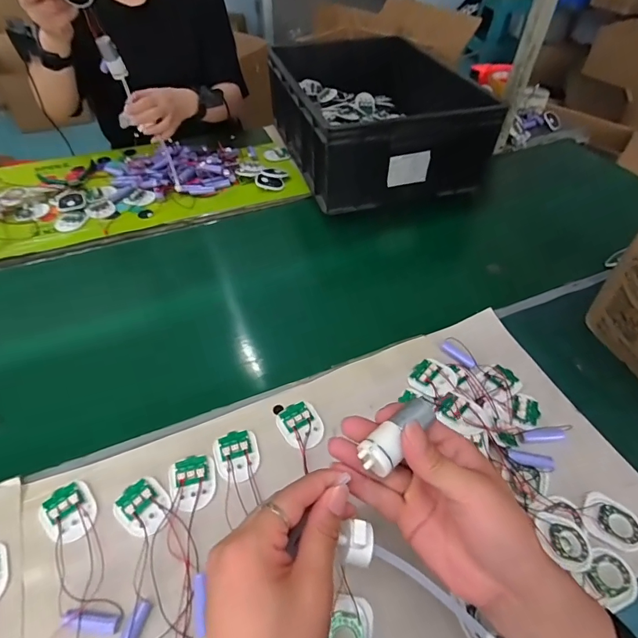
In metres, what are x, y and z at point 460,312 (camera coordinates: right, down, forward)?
(0.341, -0.015, 0.995)

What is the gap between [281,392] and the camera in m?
0.531

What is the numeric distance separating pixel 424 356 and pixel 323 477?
332mm

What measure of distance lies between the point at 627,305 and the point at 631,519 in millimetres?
242

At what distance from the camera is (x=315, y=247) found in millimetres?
951

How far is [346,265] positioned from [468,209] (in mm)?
295

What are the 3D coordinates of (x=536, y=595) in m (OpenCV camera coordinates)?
(0.134, 0.171, 0.255)

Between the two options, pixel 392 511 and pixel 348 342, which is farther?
pixel 348 342

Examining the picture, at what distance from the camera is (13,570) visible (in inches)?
15.89

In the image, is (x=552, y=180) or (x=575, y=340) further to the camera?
(x=552, y=180)

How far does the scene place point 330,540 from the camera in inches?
9.89

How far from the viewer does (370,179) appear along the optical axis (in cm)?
78.5

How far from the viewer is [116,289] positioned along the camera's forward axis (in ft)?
2.829

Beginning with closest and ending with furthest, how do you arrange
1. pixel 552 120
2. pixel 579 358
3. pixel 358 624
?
pixel 358 624 < pixel 579 358 < pixel 552 120

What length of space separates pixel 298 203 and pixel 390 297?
29.9cm

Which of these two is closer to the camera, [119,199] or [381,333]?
[119,199]

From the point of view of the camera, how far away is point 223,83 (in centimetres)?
103.5

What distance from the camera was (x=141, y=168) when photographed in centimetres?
88.6

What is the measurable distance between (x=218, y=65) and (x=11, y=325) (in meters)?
0.809

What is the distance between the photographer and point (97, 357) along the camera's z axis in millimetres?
820

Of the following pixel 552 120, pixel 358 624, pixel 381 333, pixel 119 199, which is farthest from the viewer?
pixel 552 120

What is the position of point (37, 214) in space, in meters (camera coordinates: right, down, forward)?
(-0.542, -0.201, 0.794)

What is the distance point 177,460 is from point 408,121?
63.4 centimetres
